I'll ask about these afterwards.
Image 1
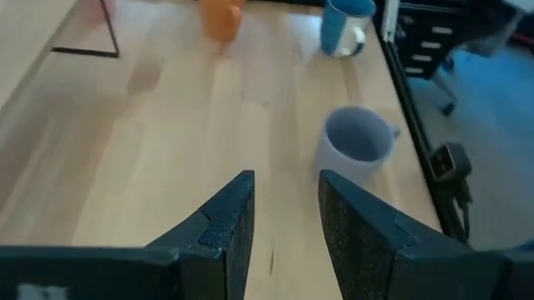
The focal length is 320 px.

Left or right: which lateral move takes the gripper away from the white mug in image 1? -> left
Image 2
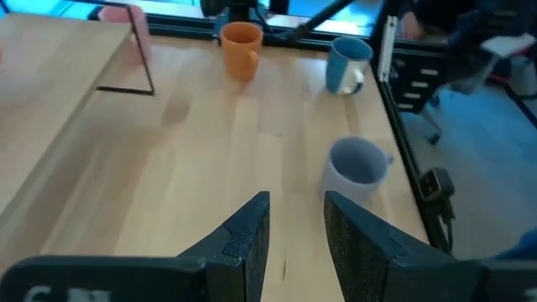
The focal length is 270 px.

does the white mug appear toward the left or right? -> right
